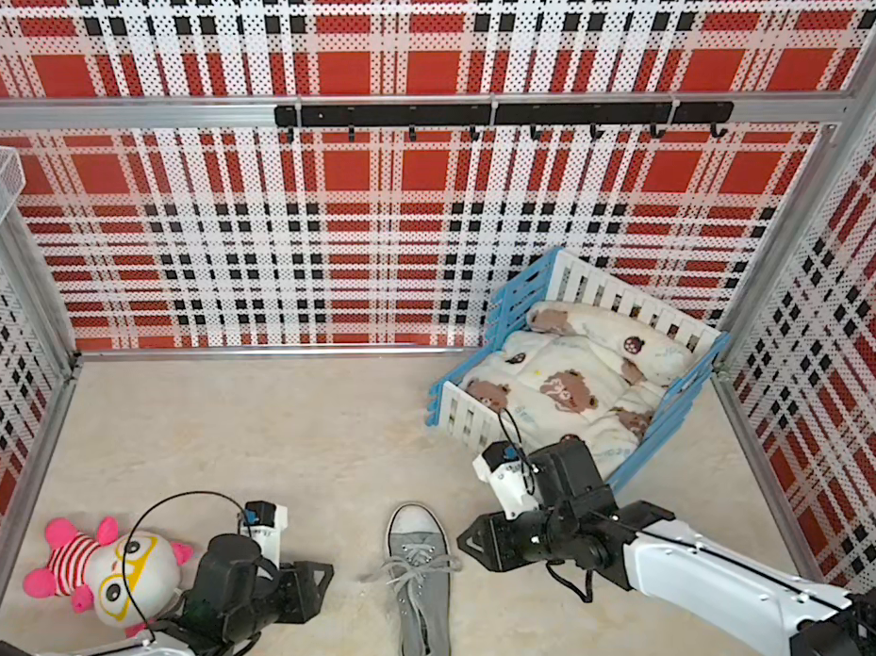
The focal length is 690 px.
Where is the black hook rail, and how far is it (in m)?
(350, 114), 0.893 m
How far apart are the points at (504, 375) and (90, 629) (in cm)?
69.6
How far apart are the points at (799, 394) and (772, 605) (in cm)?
69.5
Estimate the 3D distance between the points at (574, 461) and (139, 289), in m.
0.835
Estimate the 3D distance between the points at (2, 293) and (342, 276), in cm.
54.4
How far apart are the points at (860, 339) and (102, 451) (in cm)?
111.3
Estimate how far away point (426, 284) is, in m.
1.196
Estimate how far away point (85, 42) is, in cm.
86.0
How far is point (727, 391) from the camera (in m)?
1.238
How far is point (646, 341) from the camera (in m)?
1.011
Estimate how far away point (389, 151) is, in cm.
98.7
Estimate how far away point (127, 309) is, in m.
1.235
